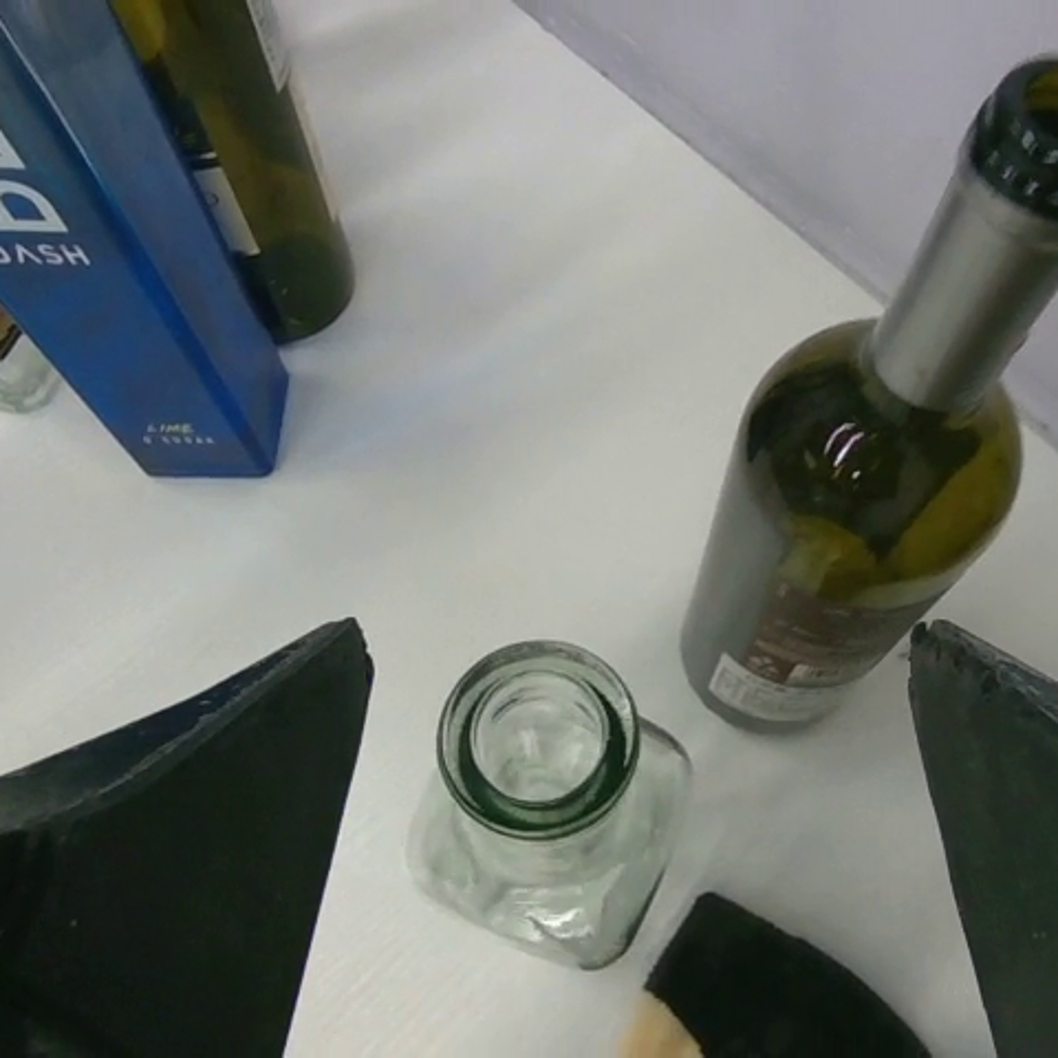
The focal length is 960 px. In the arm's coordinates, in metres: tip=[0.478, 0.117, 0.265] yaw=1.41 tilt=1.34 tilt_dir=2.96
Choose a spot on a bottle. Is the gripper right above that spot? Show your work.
Bottle: at (873, 463)
Where the gripper would land: (581, 854)
Gap right in the image ≈ 0.059 m
Gap up in the image ≈ 0.062 m
Image right, in the arm's axes = (cos(yaw), sin(yaw)) = (cos(1.41), sin(1.41)) = (0.160, 0.987)
Image up, in the arm's axes = (-sin(yaw), cos(yaw)) = (-0.987, 0.160)
Move = gap right · image right + gap up · image up = 0.059 · (0.160, 0.987) + 0.062 · (-0.987, 0.160) = (-0.052, 0.068) m
Target = tip + move = (0.478, 0.117) + (-0.052, 0.068) = (0.426, 0.185) m
Length of the move = √((-0.052)² + 0.068²) = 0.086 m
Lined up (within 0.02 m)? 0.086 ≥ 0.02, so no
